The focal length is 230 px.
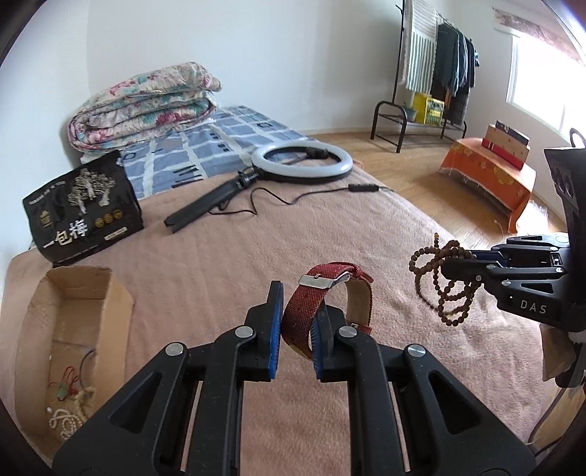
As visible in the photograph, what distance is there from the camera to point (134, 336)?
0.650ft

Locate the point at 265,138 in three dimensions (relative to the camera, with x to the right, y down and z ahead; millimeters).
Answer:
(-99, -325, 745)

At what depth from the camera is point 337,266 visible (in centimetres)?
11.5

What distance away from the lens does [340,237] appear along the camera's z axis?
346 millimetres

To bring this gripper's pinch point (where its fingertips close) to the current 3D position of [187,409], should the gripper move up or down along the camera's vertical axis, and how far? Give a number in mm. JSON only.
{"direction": "down", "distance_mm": 20}

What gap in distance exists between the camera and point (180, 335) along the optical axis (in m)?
0.21

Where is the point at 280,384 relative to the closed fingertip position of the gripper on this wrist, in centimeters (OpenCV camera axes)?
(-1.3, 11.4, 5.1)

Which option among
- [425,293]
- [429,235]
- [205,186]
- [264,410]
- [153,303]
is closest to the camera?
[264,410]

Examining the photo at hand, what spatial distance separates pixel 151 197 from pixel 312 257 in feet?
1.19

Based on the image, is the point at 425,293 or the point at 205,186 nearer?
the point at 425,293

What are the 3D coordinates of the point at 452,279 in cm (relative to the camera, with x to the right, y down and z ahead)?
(13.4, 4.1, 15.4)

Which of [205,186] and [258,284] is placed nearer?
[258,284]

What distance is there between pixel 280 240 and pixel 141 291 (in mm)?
217

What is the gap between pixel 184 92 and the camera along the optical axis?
0.75 meters

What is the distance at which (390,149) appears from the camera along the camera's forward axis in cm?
162.2

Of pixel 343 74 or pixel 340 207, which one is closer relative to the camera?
pixel 340 207

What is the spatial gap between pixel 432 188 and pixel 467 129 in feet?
6.17

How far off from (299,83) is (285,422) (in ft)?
5.91

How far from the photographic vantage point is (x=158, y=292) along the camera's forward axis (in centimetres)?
25.1

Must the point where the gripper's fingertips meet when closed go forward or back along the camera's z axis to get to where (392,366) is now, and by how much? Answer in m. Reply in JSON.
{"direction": "back", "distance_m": 0.070}

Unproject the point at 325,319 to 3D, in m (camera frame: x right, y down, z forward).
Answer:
(0.013, 0.036, 0.086)

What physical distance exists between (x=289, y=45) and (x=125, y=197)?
155.8cm

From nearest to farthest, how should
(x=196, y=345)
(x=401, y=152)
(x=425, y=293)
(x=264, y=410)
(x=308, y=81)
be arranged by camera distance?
(x=264, y=410)
(x=196, y=345)
(x=425, y=293)
(x=308, y=81)
(x=401, y=152)

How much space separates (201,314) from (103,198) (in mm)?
260

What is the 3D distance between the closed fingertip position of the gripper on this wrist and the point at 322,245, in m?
0.21

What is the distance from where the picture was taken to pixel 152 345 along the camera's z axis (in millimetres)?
195

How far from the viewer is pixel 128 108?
0.66 m
